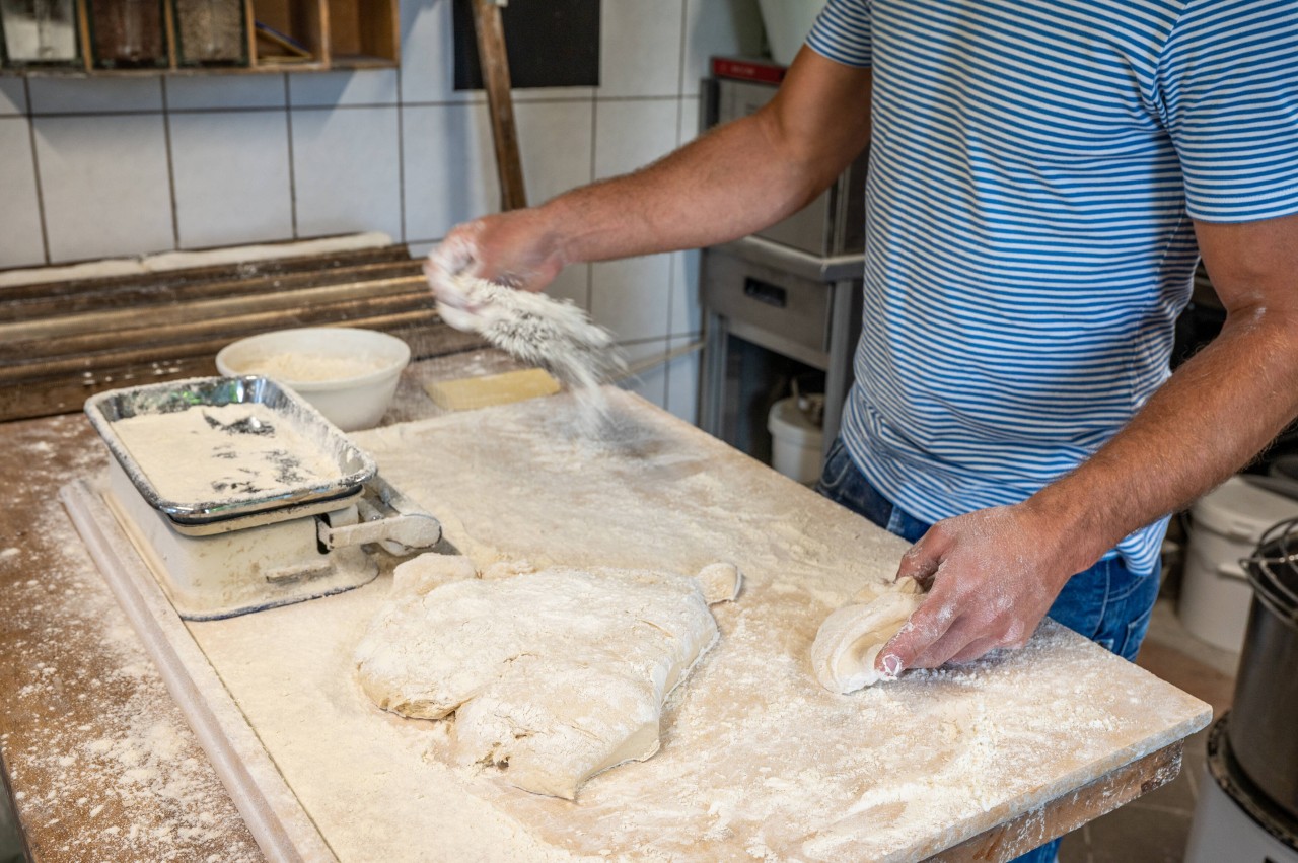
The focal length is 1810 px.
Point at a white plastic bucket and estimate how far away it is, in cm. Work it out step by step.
Pixel: (795, 441)
Endpoints: (782, 399), (807, 484)
Apparent span = √((807 - 782)² + (484 - 399)²) = 89 px
Real span ≈ 17.4 cm
Depth = focal length × real span / apparent span = 1810 × 17.4 / 89 = 353.9 cm
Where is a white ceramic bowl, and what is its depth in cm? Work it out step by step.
Pixel: (326, 369)
Endpoints: (221, 349), (397, 381)
Apparent span = √((397 - 221)² + (381 - 349)²) = 179 px
Real span ≈ 23.8 cm
Depth = focal length × real span / apparent span = 1810 × 23.8 / 179 = 240.7 cm
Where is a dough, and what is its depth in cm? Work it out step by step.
Pixel: (541, 661)
Endpoints: (358, 666), (709, 648)
Apparent span = √((709 - 358)² + (666 - 648)²) = 351 px
Real span ≈ 35.1 cm
Depth = focal length × real span / apparent span = 1810 × 35.1 / 351 = 181.0 cm
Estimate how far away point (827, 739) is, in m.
1.766
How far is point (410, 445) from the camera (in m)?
2.286
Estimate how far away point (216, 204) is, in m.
2.925
